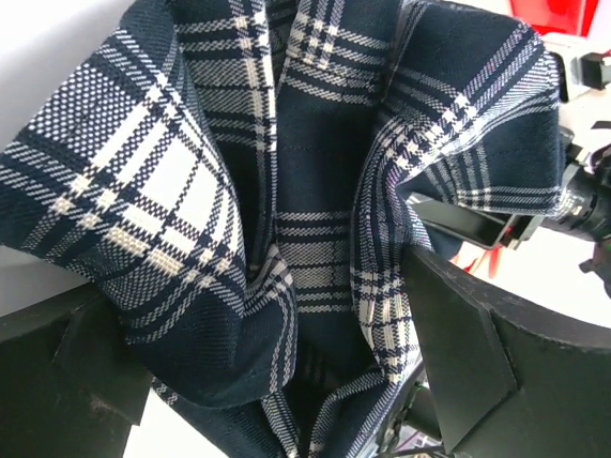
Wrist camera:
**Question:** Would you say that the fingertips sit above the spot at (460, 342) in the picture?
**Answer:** yes

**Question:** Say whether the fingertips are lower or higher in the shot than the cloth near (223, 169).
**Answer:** lower

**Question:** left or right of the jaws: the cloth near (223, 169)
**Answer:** left

